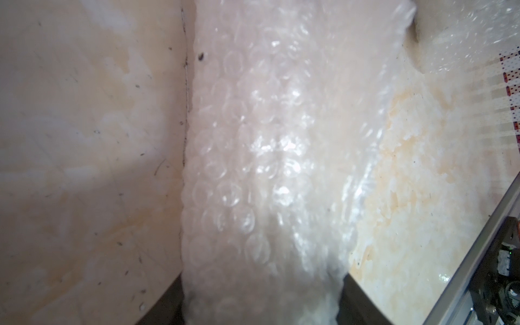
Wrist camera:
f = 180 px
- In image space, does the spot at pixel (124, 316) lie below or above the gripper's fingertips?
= below
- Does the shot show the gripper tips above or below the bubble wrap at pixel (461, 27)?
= below
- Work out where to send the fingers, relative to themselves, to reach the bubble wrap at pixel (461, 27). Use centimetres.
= right by 20.6, up by 11.8, forward by 16.5
